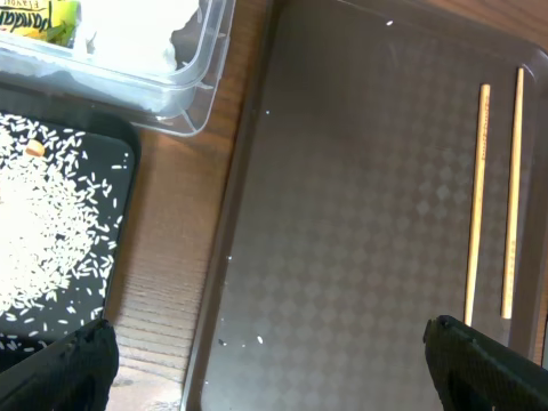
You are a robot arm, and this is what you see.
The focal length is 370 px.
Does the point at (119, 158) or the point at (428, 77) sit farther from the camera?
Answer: The point at (428, 77)
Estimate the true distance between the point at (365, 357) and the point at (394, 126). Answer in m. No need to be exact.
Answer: ~0.20 m
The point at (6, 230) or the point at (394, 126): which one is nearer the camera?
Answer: The point at (6, 230)
